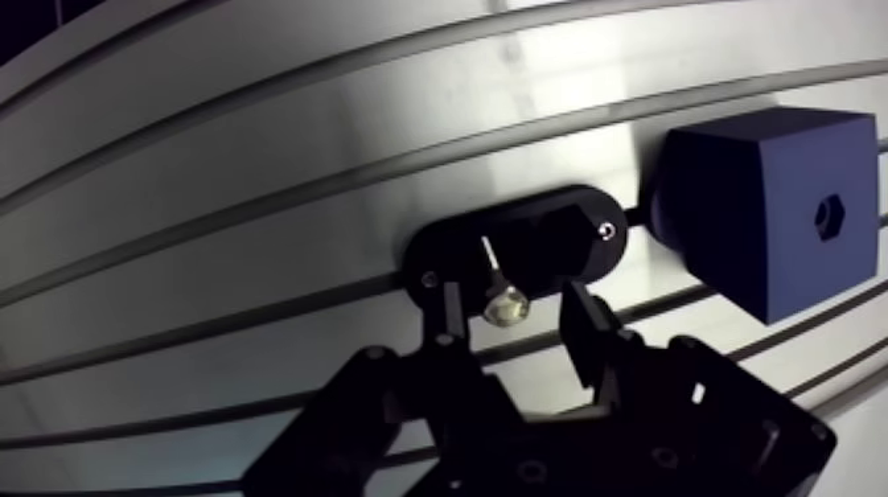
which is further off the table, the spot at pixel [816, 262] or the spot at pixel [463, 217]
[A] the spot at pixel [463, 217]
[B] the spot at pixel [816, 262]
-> B
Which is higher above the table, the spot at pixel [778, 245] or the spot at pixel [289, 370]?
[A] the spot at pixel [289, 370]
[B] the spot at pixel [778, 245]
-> B
